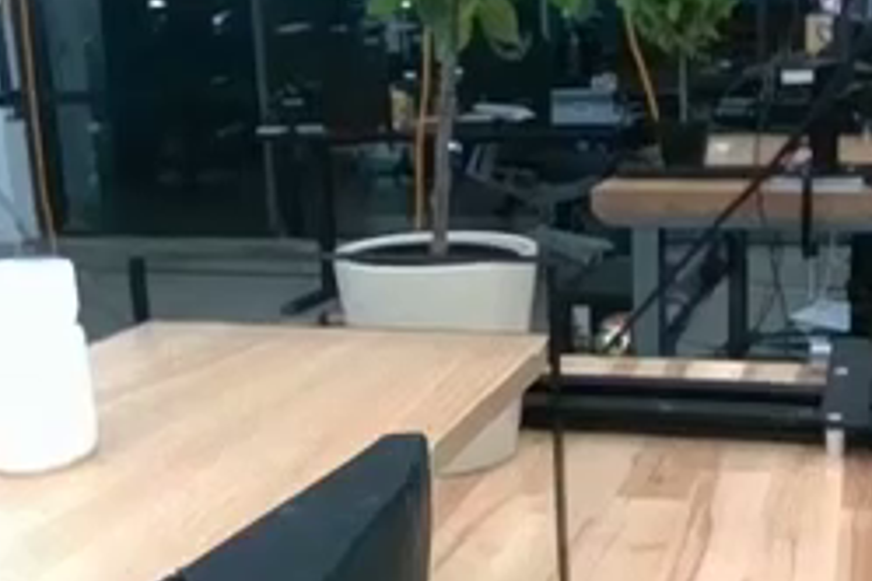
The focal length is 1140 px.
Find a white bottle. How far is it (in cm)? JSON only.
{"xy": [29, 372], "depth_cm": 33.0}
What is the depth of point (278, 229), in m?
4.52
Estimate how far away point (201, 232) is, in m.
4.60
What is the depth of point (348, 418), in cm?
37.9
